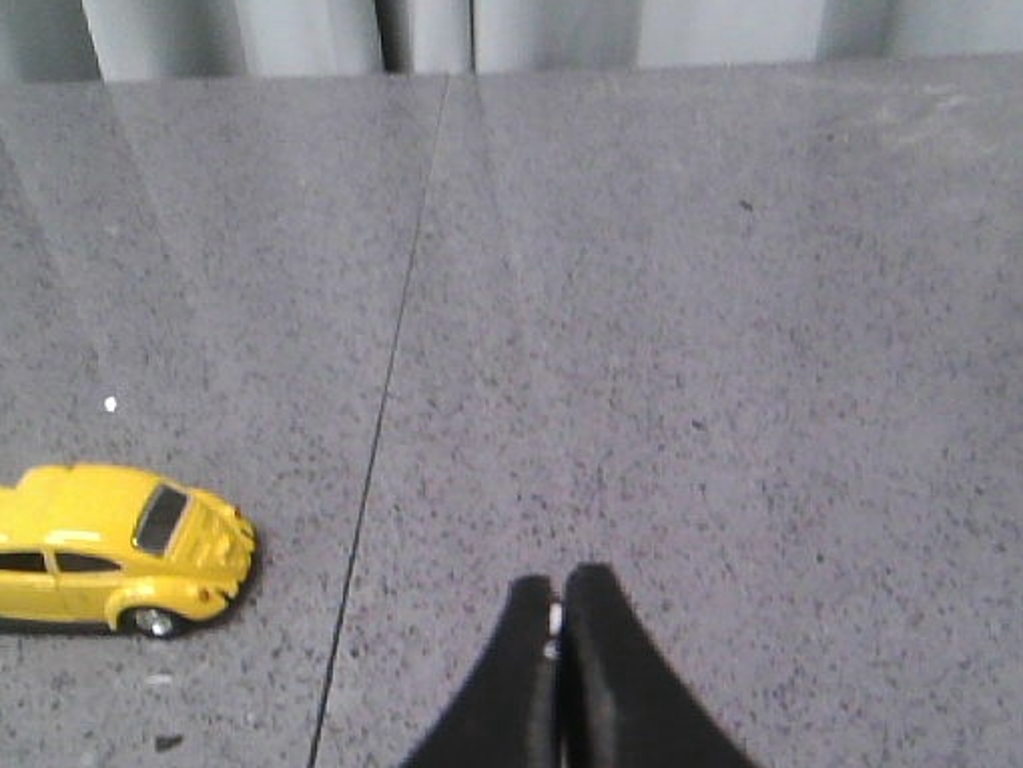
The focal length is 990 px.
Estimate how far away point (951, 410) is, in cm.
38.0
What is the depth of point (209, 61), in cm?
69.0
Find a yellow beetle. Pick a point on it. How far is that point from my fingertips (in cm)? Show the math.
Where the fingertips would meet: pixel (580, 646), depth ≈ 11.7 cm
Yellow beetle: pixel (117, 548), depth ≈ 29.4 cm
Forward = object depth - fingertip depth = 29.4 - 11.7 = 17.7 cm
Right of the fingertips ≈ -13.2 cm
Down from the fingertips ≈ 1.9 cm
Straight-line distance = √(forward² + right² + down²) = √(17.7² + (-13.2)² + 1.9²) = 22.2 cm
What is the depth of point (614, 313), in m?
0.437
